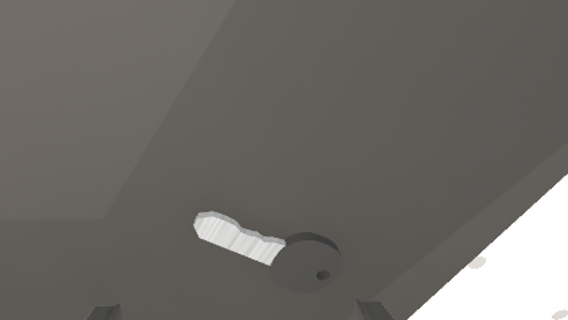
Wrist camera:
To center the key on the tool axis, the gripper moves 0.012 metres to the right and 0.017 metres up.
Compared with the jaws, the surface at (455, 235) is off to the right.
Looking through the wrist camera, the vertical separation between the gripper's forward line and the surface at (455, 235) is 0.021 metres up.
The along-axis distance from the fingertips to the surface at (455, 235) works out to 0.008 metres.
